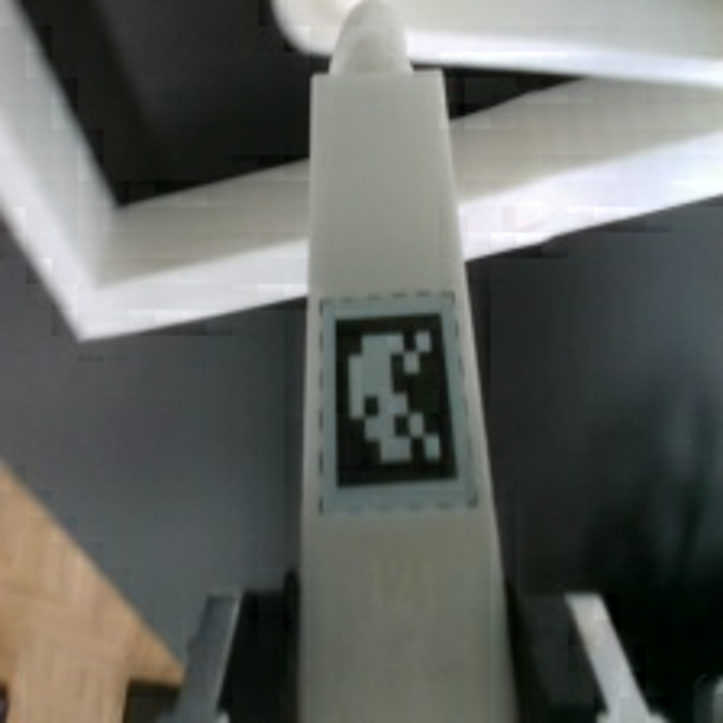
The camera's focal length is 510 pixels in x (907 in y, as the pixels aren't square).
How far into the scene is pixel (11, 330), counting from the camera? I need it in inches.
about 11.7 in
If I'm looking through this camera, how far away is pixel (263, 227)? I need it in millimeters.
about 227 mm
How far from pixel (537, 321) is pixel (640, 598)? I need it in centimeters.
about 27.0 cm
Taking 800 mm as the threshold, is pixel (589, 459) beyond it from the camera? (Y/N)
N
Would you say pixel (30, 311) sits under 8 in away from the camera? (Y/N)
N
